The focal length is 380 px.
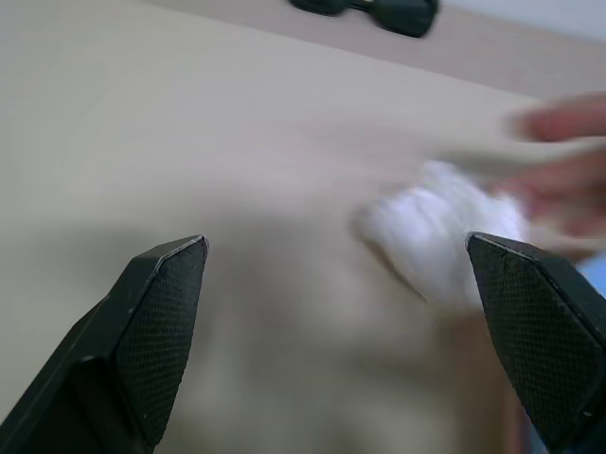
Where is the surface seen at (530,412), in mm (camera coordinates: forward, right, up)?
(71, 45, -36)

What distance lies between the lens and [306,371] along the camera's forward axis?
10.5 centimetres

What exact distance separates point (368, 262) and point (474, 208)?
0.048 m

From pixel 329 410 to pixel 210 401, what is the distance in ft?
0.105

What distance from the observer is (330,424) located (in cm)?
9.8

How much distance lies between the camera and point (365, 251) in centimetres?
13.8

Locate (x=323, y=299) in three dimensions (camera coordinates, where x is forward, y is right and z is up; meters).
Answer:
(0.122, 0.008, -0.024)

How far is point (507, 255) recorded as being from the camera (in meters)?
0.083

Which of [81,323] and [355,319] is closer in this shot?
[81,323]

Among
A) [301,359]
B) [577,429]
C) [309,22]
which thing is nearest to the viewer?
[577,429]

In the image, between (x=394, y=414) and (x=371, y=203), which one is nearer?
(x=394, y=414)

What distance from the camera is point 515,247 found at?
8.4cm

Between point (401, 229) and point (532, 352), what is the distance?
0.238 feet

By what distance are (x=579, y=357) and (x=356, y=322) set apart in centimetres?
6.6

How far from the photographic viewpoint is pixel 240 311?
10.9cm

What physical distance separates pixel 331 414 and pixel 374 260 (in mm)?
56

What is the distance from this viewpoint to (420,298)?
0.131 metres

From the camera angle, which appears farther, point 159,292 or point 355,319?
point 355,319

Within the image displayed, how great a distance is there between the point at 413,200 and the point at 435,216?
0.010 metres

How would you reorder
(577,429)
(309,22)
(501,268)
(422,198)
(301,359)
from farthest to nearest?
(309,22), (422,198), (301,359), (501,268), (577,429)

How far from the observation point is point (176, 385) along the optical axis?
0.254ft

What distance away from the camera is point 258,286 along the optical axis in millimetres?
116

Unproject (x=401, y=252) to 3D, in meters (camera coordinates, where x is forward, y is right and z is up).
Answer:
(0.137, 0.038, -0.010)
